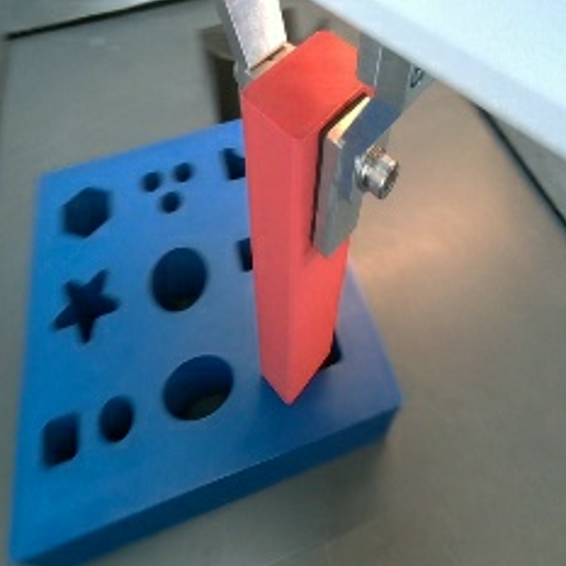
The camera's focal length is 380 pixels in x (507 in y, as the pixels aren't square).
How far would I have to move to get from the point at <368, 222> to the point at <525, 487> in a straight line?
A. 569 mm
B. 199 mm
C. 337 mm
D. 118 mm
B.
How far away from the viewer does the point at <525, 487> sit?
A. 262 mm
B. 157 mm
A.
From the point at <312, 292>, how far is the point at <338, 341>?
A. 84 mm
B. 308 mm
C. 161 mm
A.
Which is the far one, the point at <338, 341> or the point at <312, 292>?
A. the point at <312, 292>
B. the point at <338, 341>
B.
At what distance from the camera does the point at <195, 535> appear?
A. 1087 mm
B. 521 mm
C. 250 mm
C.
Would the point at <557, 506> be more than 600 mm from the camera in this shot?
A. Yes
B. No
B.
Judging by depth only, is the point at <110, 78> nearer to the viewer than the point at <368, 222>?
A. Yes
B. No
B.
How far is the point at <195, 535> to the point at <557, 506>?
A. 242 mm
B. 1652 mm
C. 871 mm
D. 459 mm
A.
